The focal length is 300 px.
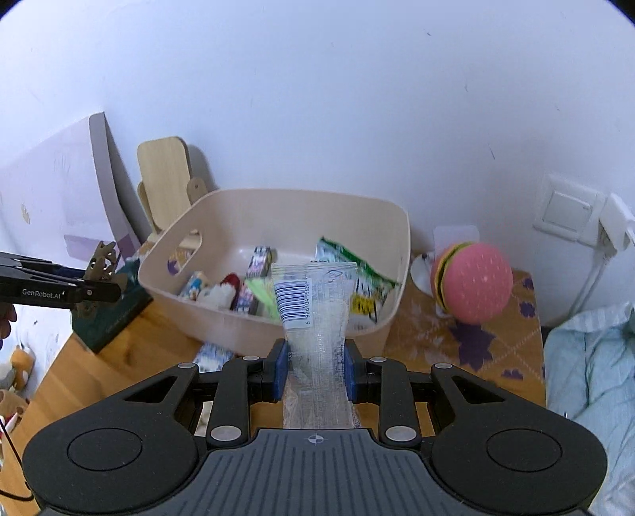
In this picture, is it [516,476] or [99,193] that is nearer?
[516,476]

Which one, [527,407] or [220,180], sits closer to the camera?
[527,407]

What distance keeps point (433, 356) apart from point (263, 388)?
0.914 ft

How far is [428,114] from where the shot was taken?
0.957 feet

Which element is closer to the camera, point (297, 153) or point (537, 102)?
point (537, 102)

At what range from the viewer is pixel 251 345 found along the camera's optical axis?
29.6 cm

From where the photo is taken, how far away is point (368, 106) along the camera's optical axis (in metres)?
0.320

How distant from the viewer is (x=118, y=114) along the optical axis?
1.600 feet

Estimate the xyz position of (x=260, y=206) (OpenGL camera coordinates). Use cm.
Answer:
(-9.3, 10.2, -42.4)

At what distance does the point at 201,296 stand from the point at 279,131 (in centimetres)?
26.5

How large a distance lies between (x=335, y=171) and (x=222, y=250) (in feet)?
0.697

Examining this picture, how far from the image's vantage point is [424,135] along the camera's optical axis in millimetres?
312

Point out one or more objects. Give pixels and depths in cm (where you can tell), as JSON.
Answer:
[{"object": "pink burger toy", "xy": [474, 284], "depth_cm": 28.2}, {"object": "plush toy", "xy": [222, 292], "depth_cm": 38.1}, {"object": "bin", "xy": [302, 198], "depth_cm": 39.4}, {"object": "barcode", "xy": [294, 301]}]

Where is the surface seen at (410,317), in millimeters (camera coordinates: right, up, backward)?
(115, -55, -370)

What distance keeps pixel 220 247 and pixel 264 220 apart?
0.084 metres

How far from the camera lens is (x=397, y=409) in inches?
2.60

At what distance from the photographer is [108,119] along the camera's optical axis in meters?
0.507

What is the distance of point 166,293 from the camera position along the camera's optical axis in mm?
280
